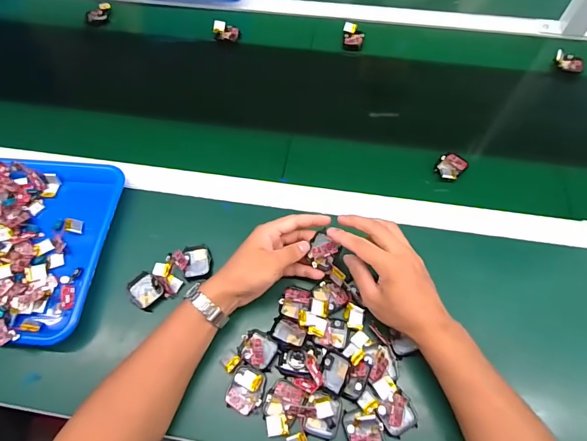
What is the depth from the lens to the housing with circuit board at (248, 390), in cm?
42.6
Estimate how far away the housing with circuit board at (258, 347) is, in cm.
44.5
